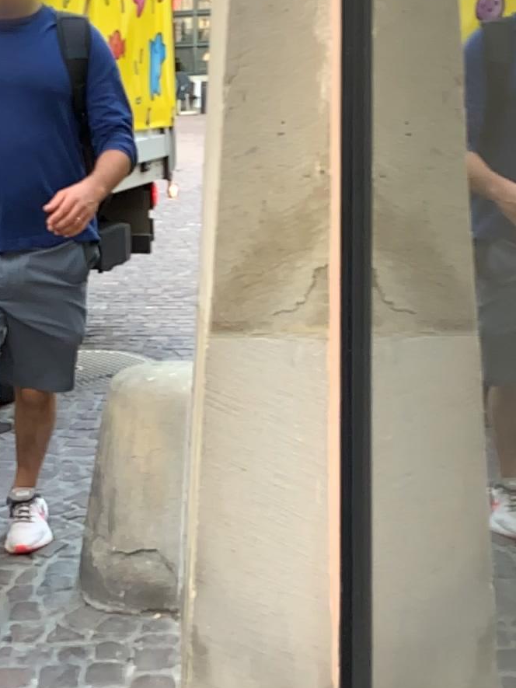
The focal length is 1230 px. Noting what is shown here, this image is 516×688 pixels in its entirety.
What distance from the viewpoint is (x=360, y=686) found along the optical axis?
6.96ft

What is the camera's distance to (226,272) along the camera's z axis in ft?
7.04

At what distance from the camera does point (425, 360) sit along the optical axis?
84.5 inches

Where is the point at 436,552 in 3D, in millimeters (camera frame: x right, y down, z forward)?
(312, 361, 2193)

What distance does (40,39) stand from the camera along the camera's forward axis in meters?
2.82

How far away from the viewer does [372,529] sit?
85.0 inches

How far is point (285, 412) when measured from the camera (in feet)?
7.09

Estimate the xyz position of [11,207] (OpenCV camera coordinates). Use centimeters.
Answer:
(-58, -32, 287)

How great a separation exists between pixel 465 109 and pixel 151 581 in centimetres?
138

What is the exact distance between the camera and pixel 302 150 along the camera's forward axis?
6.84 ft

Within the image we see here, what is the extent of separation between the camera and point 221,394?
7.05 ft

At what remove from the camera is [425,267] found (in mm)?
2118

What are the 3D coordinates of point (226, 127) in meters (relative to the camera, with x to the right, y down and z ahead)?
(-0.06, -0.38, 2.16)
